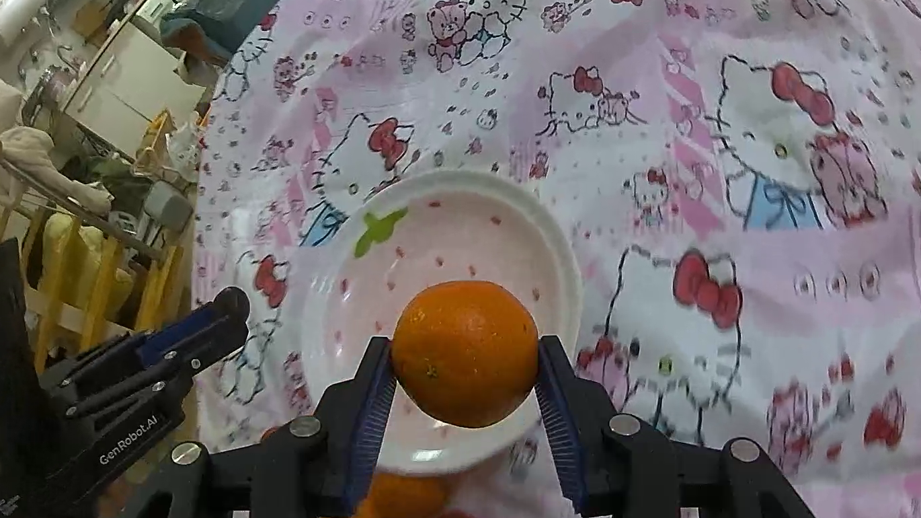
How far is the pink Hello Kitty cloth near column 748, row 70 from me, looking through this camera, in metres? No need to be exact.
Roughly 0.22 metres from the viewpoint.
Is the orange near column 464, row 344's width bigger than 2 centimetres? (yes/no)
Yes.
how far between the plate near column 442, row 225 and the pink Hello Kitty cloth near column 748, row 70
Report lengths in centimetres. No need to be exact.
I'd say 25 centimetres.
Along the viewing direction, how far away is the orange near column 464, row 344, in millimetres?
It's roughly 101 millimetres from the lens.
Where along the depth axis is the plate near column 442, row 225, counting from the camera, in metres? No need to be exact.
Looks like 0.30 metres.
